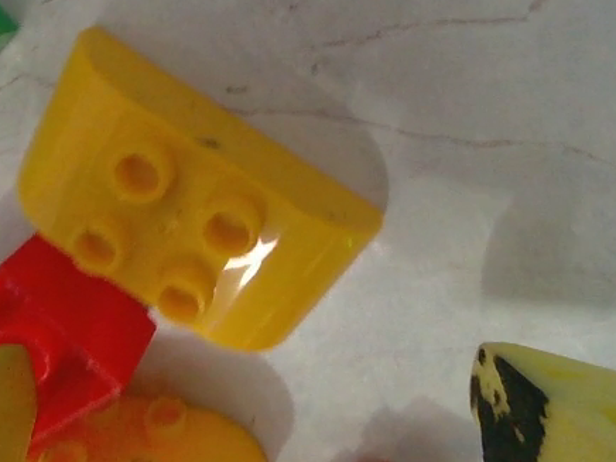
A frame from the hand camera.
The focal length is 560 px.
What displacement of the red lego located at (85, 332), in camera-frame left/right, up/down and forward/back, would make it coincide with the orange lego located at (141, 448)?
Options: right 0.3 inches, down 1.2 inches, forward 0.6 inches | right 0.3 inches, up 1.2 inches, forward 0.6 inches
right 0.3 inches, down 1.2 inches, forward 0.6 inches
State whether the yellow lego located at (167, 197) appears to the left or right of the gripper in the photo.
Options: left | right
left
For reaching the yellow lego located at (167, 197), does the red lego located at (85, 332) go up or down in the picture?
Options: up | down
up
